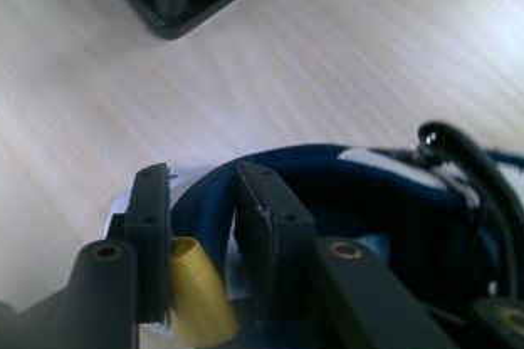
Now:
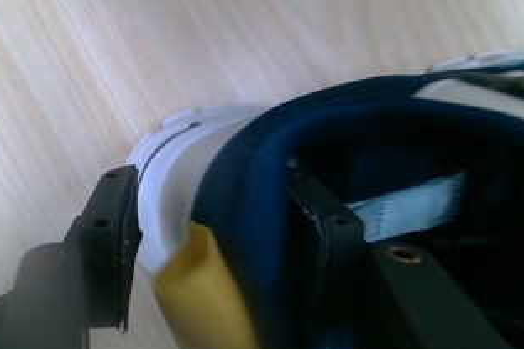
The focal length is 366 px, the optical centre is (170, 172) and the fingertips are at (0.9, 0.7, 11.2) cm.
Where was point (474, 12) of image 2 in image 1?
[353, 92]
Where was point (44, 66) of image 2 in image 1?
out of view
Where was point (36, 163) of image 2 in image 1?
out of view
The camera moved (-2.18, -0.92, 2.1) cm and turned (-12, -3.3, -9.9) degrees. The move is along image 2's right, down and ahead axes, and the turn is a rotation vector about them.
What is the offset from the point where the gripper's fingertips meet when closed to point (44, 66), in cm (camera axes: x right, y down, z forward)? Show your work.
Match in image 1: out of view, so can't triangulate
Depth by eye ~ 16.7 cm
Right of the camera = (x - centre x) * depth / focal length = (44 - 170) * 16.7 / 366 = -5.7 cm
Down from the camera = (y - centre y) * depth / focal length = (66 - 172) * 16.7 / 366 = -4.8 cm
Offset = (right, down, depth) - fingertips = (-5.7, -4.8, 16.7) - (0.9, 0.7, 11.2) = (-6.6, -5.5, 5.5) cm
Between the fingers? no
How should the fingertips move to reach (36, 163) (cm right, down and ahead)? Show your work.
Match in image 1: out of view, so can't triangulate
Depth by eye ~ 17.0 cm
Right of the camera = (x - centre x) * depth / focal length = (36 - 170) * 17.0 / 366 = -6.2 cm
Down from the camera = (y - centre y) * depth / focal length = (163 - 172) * 17.0 / 366 = -0.4 cm
Offset = (right, down, depth) - fingertips = (-6.2, -0.4, 17.0) - (0.9, 0.7, 11.2) = (-7.1, -1.1, 5.8) cm
Between the fingers? no
